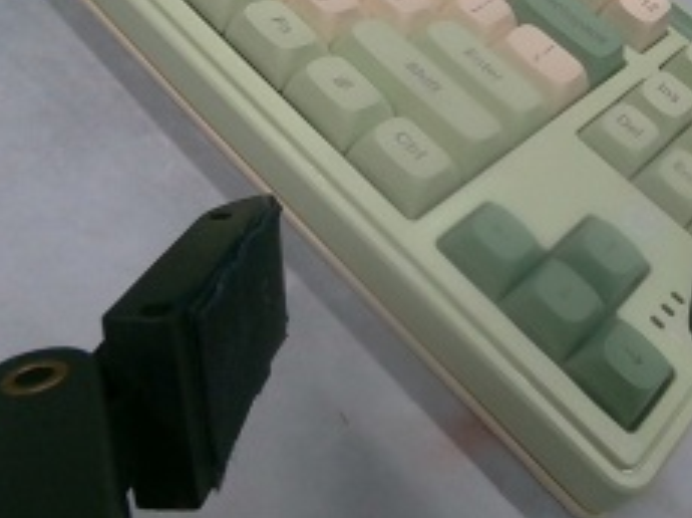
How wide is the Ctrl key located at (398, 155), for grasping purposes?
Options: 4 centimetres | 2 centimetres
Answer:
2 centimetres
What's the range from the camera to the Ctrl key located at (398, 155)?
Options: 37 centimetres | 59 centimetres | 15 centimetres | 24 centimetres
Answer:
15 centimetres
